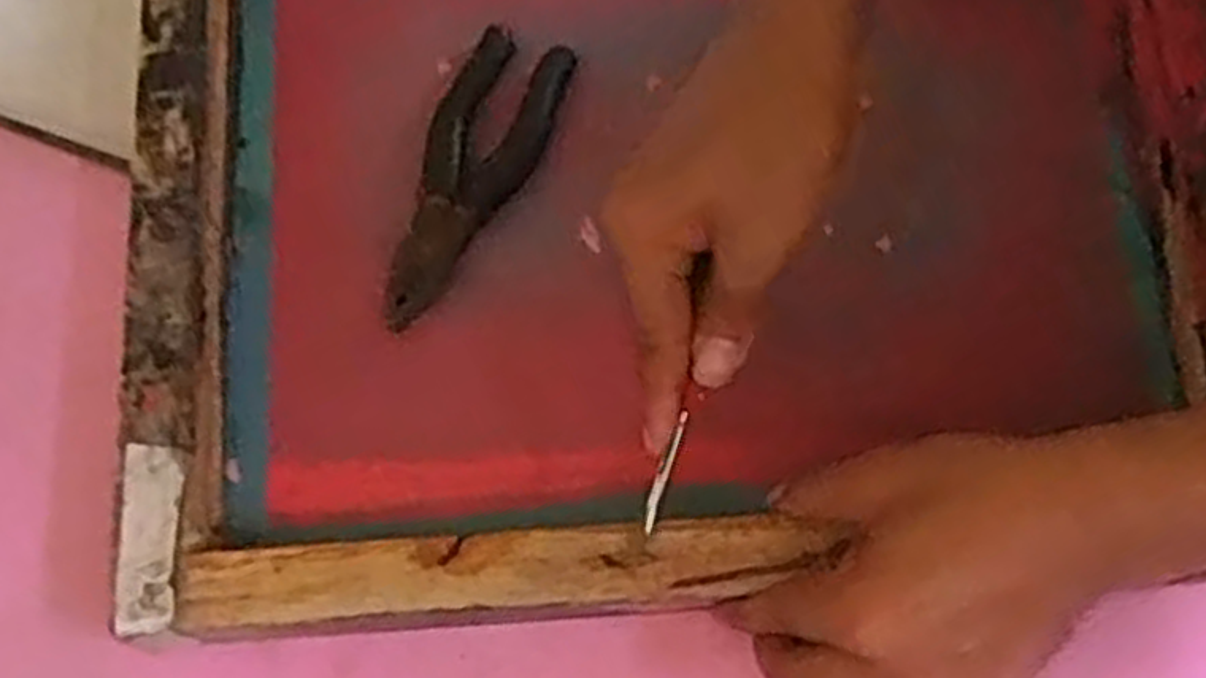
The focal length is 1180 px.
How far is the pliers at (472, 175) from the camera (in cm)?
53.2
